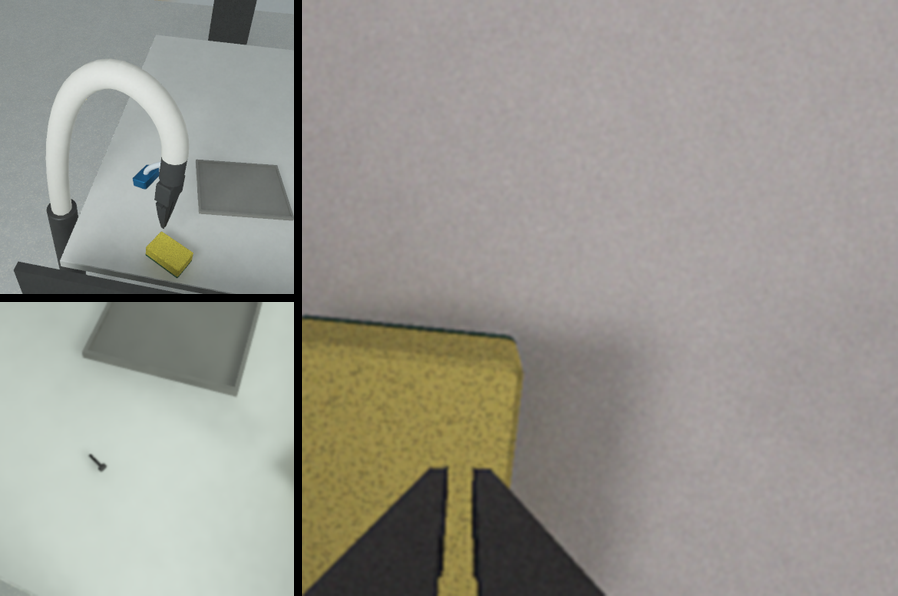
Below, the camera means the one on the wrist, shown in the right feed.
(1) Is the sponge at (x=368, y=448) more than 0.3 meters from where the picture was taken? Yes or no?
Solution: no
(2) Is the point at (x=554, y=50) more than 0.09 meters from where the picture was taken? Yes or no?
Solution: yes
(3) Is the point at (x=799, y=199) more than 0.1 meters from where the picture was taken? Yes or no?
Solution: yes
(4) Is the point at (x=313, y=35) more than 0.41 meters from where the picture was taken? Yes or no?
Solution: no
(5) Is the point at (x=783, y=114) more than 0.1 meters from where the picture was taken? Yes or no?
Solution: yes
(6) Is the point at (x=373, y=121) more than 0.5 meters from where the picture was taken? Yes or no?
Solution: no
